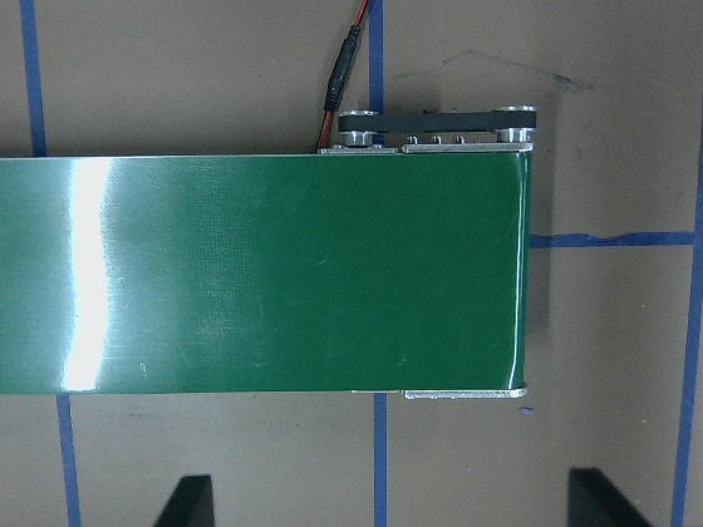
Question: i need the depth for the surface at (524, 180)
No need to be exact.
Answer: 14 inches.

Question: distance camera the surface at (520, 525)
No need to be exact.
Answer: 18 inches.

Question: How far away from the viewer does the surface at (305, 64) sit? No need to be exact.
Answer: 16 inches.

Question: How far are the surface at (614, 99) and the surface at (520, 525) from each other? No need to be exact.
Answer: 13 inches.

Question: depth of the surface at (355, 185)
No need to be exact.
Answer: 14 inches.

